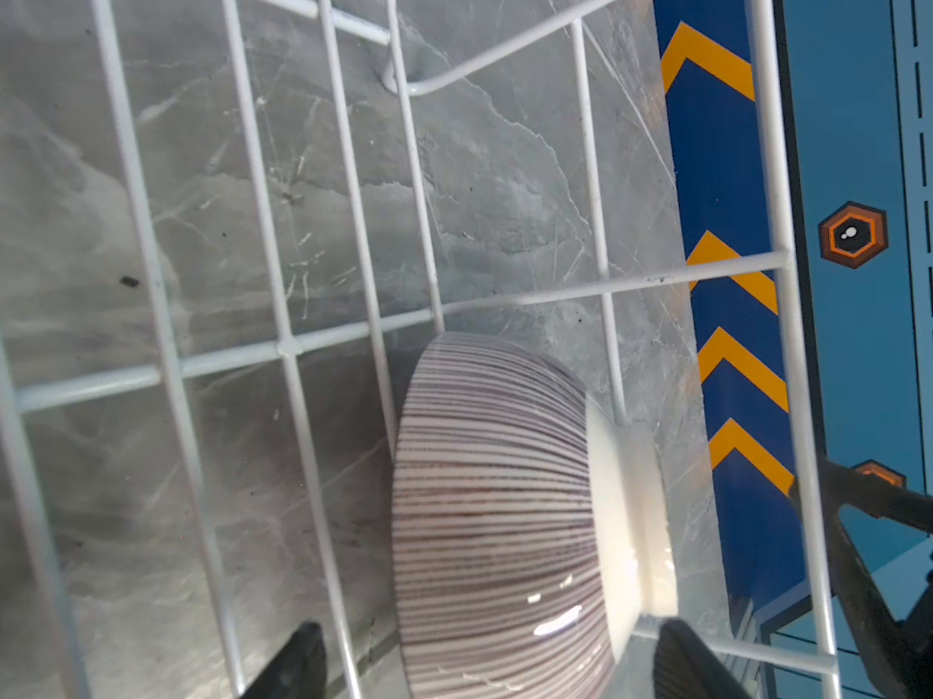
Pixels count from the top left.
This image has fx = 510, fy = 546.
Q: Forward distance along the gripper's pointing direction, fingertips to the bowl at (x=495, y=543)?
A: Roughly 0.8 in.
Q: Determine the lateral and vertical displacement of the end effector required to align it with the bowl at (x=495, y=543) in the tool frame.
A: 0.0 in right and 0.2 in up should do it.
